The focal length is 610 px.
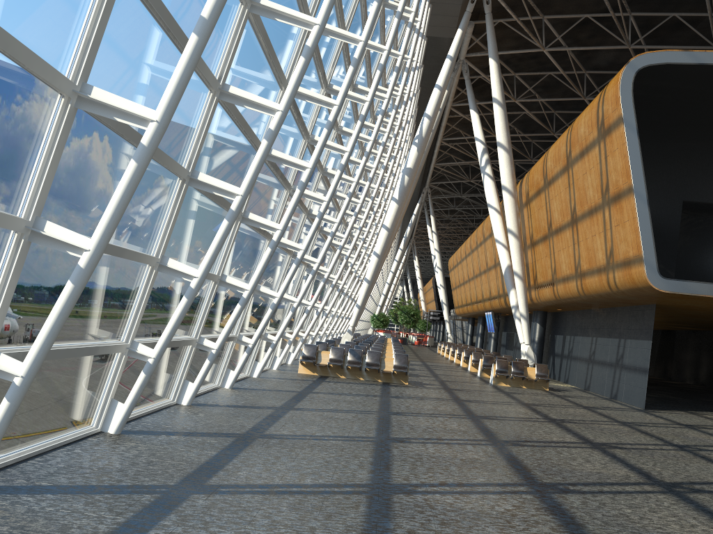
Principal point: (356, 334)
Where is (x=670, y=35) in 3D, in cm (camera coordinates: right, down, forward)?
(1612, -1529, 3148)

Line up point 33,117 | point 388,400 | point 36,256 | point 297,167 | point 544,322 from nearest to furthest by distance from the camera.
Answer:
point 33,117 → point 36,256 → point 297,167 → point 388,400 → point 544,322

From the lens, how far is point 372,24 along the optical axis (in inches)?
395

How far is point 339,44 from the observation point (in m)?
12.7

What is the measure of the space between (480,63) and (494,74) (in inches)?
512

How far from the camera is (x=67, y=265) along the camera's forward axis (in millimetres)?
5709

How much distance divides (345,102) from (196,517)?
42.3ft

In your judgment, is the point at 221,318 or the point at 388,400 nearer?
the point at 221,318

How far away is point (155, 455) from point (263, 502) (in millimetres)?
1871

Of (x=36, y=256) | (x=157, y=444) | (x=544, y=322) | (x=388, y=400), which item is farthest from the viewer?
(x=544, y=322)

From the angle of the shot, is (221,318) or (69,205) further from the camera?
(221,318)

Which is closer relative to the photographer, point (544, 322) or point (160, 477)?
point (160, 477)

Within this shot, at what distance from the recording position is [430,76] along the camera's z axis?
3012cm

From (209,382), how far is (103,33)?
8231 mm

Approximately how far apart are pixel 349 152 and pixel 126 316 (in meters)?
6.96

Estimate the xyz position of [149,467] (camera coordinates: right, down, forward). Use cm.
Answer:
(-209, 136, 620)

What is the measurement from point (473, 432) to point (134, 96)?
731 centimetres

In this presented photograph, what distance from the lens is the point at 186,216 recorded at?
26.5 feet

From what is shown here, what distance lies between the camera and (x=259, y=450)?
24.4ft

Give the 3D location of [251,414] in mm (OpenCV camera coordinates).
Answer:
(-1702, 1321, 9973)

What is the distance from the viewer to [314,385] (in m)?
15.2

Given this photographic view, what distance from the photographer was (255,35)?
26.7 feet

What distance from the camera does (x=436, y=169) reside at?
191 ft
